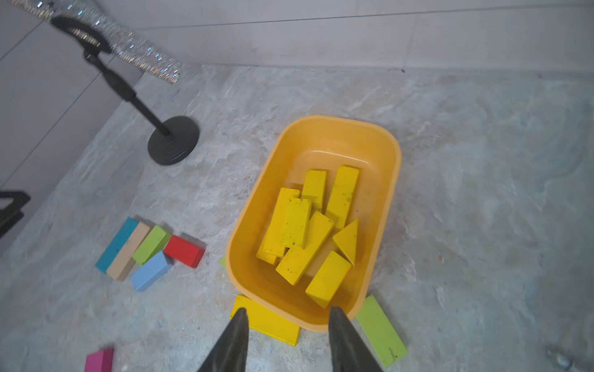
What's the move from fingertips to the orange-yellow tub at (334, 119), per gripper axis, in cm?
It needs 6.4 centimeters right, 4.6 centimeters up and 25.4 centimeters forward.
Tell me how much farther the gripper must advance to line up with the triangular wedge at (348, 239). Report lengths in cm.
Still 14.9 centimeters.
Verify: TCP axis passes within 3.5 centimeters of the yellow building blocks at (301, 231). (Y/N)
N
Is the triangular wedge at (348, 239) further left than the gripper is? (Y/N)
N
After a 20 centimeters push forward along its pointing axis, is the end effector still shy of the yellow building blocks at (301, 231)? (Y/N)
N
